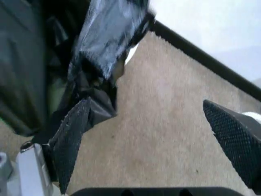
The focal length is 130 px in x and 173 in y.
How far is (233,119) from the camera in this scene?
84mm

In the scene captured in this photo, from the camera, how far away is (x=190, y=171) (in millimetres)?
470

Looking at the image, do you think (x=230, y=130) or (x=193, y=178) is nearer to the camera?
(x=230, y=130)

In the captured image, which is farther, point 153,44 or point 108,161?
point 153,44

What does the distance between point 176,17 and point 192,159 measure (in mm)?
441

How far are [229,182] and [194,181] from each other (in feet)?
0.527

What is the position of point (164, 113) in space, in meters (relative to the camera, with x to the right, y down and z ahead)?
(0.143, 0.042, 0.517)

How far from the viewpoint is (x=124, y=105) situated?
1.571ft

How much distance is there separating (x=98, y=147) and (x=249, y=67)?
0.727 metres

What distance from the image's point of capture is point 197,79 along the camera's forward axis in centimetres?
62.5

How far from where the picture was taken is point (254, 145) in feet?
0.232

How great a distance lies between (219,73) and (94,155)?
2.209 ft

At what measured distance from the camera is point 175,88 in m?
0.572

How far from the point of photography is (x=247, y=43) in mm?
551

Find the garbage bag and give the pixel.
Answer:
[97,45]

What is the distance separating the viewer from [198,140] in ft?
1.714

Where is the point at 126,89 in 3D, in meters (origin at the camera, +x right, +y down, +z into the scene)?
(-0.009, -0.029, 0.501)
